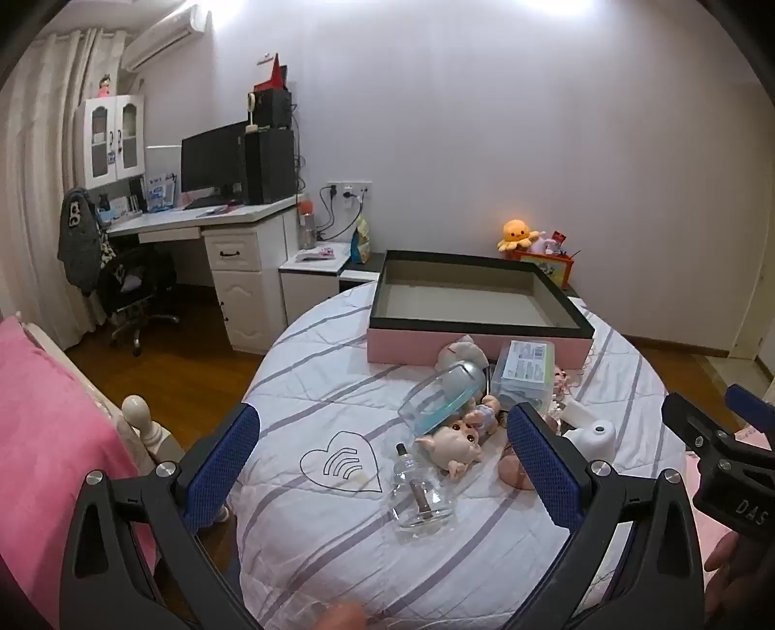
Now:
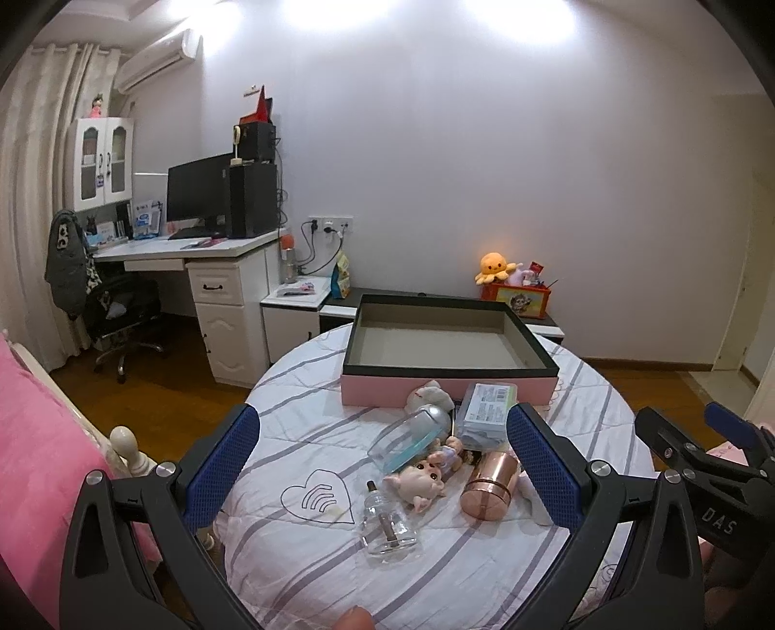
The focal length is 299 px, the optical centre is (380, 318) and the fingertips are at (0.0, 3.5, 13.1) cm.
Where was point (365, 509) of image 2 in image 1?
[395, 475]
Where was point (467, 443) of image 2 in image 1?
[504, 403]
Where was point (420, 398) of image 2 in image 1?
[453, 354]
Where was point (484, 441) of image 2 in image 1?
[522, 401]
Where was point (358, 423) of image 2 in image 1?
[385, 382]
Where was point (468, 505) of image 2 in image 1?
[504, 473]
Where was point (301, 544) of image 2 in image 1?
[320, 516]
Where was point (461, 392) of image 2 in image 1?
[495, 349]
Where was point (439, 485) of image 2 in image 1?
[476, 449]
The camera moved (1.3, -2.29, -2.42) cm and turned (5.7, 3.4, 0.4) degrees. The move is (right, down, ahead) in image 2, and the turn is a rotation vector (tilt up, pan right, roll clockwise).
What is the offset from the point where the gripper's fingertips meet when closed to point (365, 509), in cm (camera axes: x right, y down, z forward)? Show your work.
Same point in image 1: (395, 475)
Lens distortion: too large to triangulate
Depth ≈ 22.7 cm
Right of the camera ≈ -1.3 cm
Down from the camera ≈ 17.0 cm
Offset = (right, down, depth) - fingertips = (-1.3, 17.0, 22.7) - (0.0, 3.5, 13.1) = (-1.3, 13.5, 9.6) cm
Between the fingers? no
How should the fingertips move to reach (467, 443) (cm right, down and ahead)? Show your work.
Same point in image 1: (504, 403)
Lens distortion: too large to triangulate
Depth ≈ 27.2 cm
Right of the camera ≈ 8.8 cm
Down from the camera ≈ 12.5 cm
Offset = (right, down, depth) - fingertips = (8.8, 12.5, 27.2) - (0.0, 3.5, 13.1) = (8.8, 9.0, 14.1) cm
Between the fingers? no
